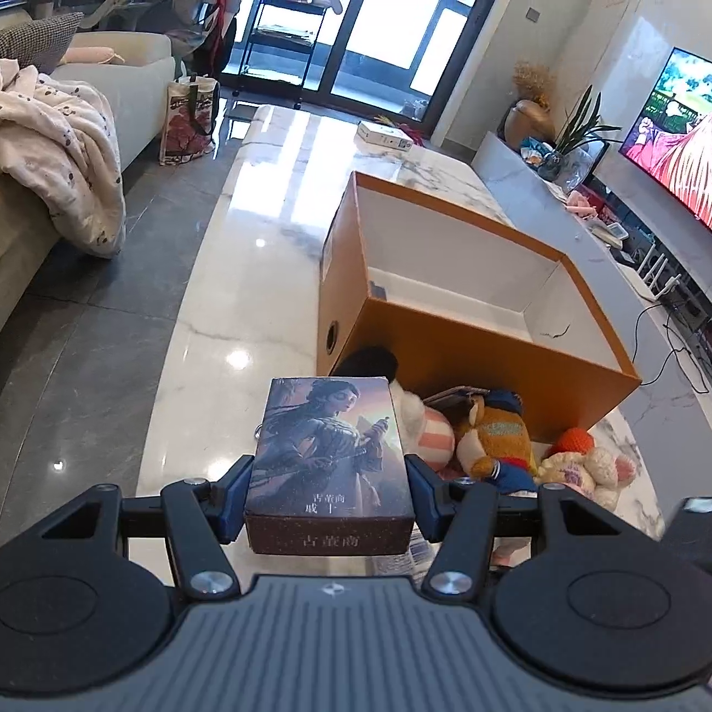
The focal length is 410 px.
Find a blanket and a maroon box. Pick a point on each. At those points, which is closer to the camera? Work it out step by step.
Blanket: pixel (70, 154), depth ≈ 52.9 cm
Maroon box: pixel (328, 491), depth ≈ 11.9 cm
Compare the depths: 11.9 < 52.9
Closer to the camera: maroon box
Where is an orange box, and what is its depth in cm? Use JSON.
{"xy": [471, 302], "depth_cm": 50.4}
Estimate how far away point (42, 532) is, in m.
0.064
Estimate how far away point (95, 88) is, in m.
0.653
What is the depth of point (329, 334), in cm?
33.2
